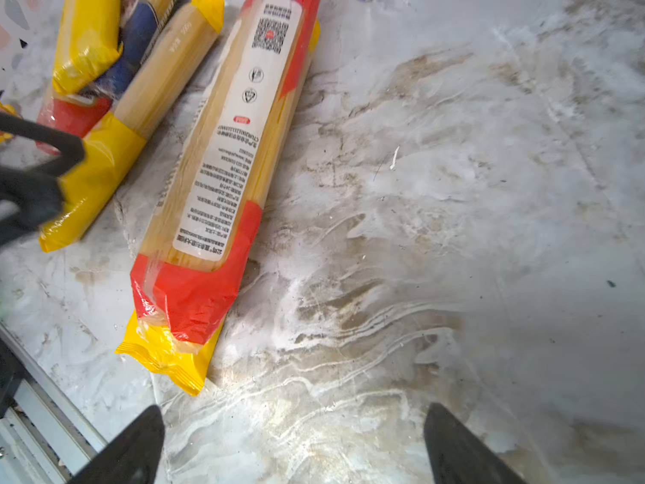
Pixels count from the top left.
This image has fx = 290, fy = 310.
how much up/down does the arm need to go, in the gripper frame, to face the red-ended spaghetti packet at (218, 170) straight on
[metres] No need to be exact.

That's 0.05 m up, gripper frame.

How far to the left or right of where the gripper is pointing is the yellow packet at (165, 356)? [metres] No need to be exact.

0.10 m to the left.

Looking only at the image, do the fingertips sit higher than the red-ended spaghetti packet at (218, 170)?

No.

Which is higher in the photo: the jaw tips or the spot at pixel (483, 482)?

In the photo, the jaw tips appear higher than the spot at pixel (483, 482).

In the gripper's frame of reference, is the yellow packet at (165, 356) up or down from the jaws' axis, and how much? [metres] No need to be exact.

It's 0.09 m down in the gripper's frame.

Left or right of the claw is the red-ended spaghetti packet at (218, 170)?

The red-ended spaghetti packet at (218, 170)? left.

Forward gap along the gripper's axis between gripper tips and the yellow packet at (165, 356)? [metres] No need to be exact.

Roughly 0.11 m ahead of the tips.

